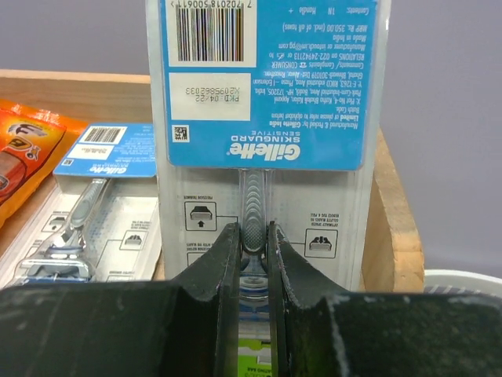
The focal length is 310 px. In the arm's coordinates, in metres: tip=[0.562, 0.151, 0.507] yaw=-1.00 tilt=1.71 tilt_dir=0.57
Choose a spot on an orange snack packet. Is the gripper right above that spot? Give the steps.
Orange snack packet: at (37, 137)
Where the gripper would land: (254, 230)
Gap right in the image ~ -0.182 m
Gap up in the image ~ 0.122 m
Image right, in the arm's axes = (cos(yaw), sin(yaw)) = (cos(-1.00), sin(-1.00)) = (0.540, -0.841)
Image up, in the arm's axes = (-sin(yaw), cos(yaw)) = (0.841, 0.540)
Move = gap right * image right + gap up * image up = -0.182 * (0.540, -0.841) + 0.122 * (0.841, 0.540) = (0.004, 0.219) m
New position = tip + move = (0.562, 0.151) + (0.004, 0.219) = (0.566, 0.370) m
Length of the move = sqrt(0.004**2 + 0.219**2) = 0.219 m
Lined up (within 0.02 m)? 0.219 >= 0.02, so no
